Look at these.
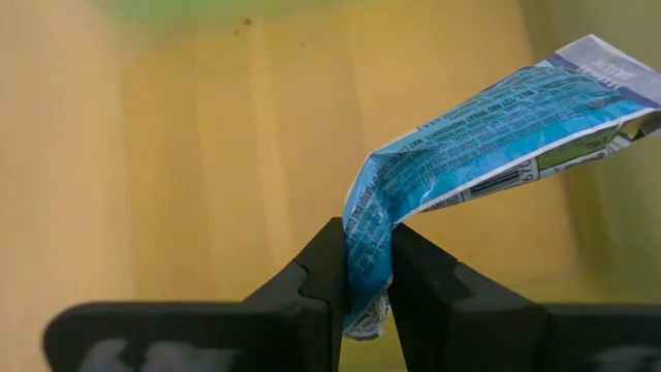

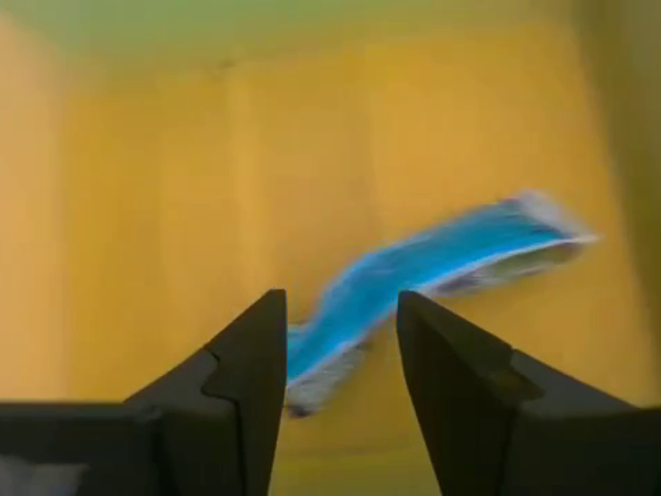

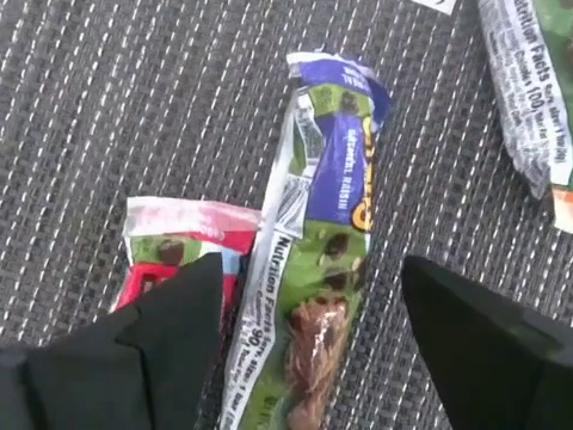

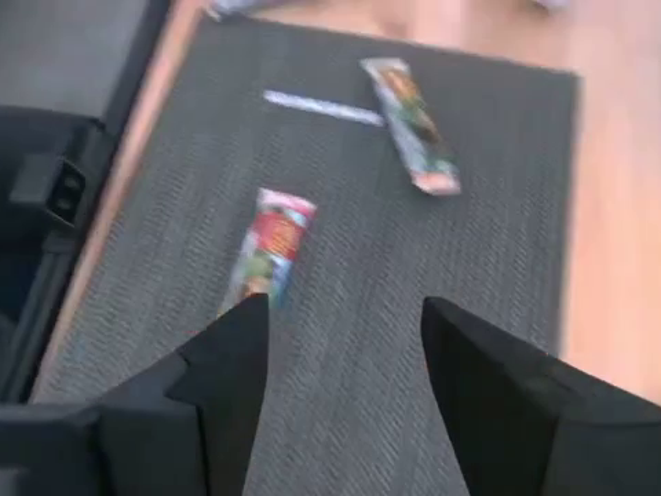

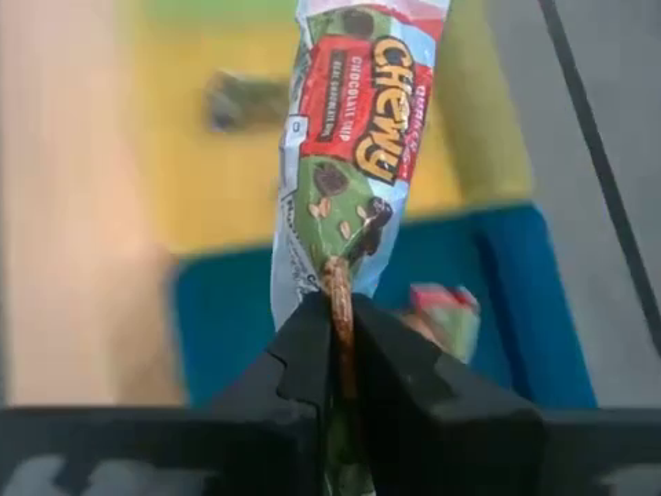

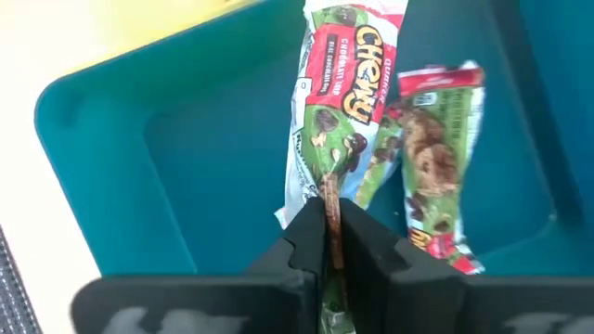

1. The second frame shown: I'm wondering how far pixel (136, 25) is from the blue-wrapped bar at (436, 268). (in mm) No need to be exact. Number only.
171
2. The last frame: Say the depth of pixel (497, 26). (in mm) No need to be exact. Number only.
183
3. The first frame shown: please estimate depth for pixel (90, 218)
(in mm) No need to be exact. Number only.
190
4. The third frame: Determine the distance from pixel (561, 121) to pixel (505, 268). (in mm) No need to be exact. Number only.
50
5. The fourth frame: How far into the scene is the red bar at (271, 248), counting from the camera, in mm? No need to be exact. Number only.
319
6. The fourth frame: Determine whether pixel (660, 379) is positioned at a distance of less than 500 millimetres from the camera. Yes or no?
yes
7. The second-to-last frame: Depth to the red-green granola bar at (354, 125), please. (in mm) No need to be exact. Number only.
106
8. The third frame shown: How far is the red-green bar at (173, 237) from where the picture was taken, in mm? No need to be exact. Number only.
108
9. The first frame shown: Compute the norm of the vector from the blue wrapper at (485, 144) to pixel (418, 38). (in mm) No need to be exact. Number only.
122
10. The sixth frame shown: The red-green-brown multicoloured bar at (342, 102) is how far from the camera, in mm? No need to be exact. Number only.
103
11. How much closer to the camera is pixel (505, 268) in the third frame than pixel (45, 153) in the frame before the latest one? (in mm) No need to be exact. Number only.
139
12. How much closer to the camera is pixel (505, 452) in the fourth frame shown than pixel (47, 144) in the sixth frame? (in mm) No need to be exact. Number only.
50
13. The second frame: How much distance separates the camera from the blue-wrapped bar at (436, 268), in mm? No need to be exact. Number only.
147
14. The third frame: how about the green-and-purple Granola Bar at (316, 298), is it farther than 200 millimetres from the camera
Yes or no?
no
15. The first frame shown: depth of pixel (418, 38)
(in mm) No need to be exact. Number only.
183
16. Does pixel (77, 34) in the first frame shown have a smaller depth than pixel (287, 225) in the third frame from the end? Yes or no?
yes
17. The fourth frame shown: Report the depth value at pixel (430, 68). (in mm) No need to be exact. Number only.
399
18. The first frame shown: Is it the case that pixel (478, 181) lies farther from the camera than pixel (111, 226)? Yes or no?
no
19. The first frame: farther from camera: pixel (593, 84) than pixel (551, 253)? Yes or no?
no
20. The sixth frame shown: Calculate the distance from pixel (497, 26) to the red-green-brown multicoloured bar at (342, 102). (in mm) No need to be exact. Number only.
148
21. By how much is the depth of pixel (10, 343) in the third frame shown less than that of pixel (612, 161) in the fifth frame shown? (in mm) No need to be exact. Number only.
394
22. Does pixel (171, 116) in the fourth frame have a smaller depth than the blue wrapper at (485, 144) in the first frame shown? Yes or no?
no
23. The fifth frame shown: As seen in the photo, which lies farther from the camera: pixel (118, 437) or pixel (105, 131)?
pixel (105, 131)
